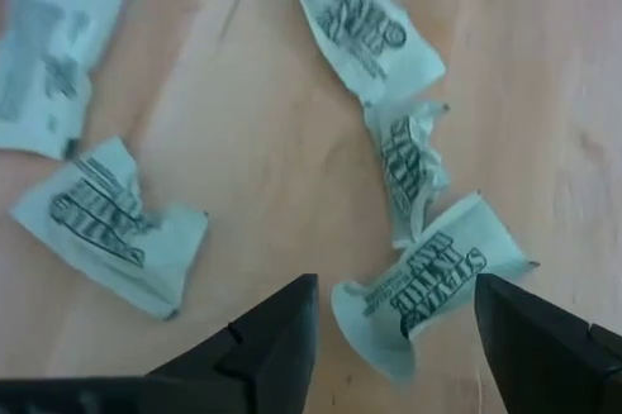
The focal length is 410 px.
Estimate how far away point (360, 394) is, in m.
0.111
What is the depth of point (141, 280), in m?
0.107
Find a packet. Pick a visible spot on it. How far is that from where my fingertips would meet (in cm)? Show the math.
Where the fingertips would meet: at (407, 295), depth: about 10.9 cm
Packet: at (129, 246), depth: about 10.6 cm
Ahead = object depth - fingertip depth = 10.6 - 10.9 = -0.3 cm
Right of the fingertips: about -7.2 cm
Down from the fingertips: about -1.3 cm
Straight-line distance = sqrt(ahead^2 + right^2 + down^2) = sqrt((-0.3)^2 + (-7.2)^2 + (-1.3)^2) = 7.3 cm
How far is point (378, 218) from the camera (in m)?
0.127
